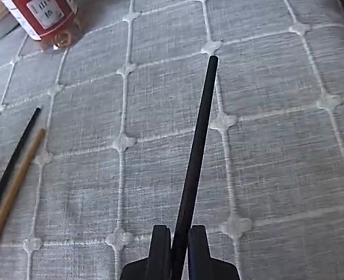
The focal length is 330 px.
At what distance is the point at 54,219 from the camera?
214 mm

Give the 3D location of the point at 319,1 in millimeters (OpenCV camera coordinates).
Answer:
(124, -119, 239)

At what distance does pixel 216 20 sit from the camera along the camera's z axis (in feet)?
0.85

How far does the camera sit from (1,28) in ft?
1.17

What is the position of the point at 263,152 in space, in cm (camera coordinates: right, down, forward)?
(5.5, 0.7, 19.0)

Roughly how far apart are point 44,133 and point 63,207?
74 millimetres

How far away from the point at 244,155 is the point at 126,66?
0.426 feet

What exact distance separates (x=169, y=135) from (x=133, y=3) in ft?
0.56

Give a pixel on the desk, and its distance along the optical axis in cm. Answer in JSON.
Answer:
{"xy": [310, 151], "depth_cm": 18.0}

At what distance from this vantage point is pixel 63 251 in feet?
0.65

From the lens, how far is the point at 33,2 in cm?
25.6

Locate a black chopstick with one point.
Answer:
(196,144)

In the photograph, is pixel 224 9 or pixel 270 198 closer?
pixel 270 198

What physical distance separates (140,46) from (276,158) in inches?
6.13

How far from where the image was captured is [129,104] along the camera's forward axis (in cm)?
24.4

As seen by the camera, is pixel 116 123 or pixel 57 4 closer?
pixel 116 123

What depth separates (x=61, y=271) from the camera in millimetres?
192

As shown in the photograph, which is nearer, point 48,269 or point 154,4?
point 48,269

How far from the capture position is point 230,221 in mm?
176
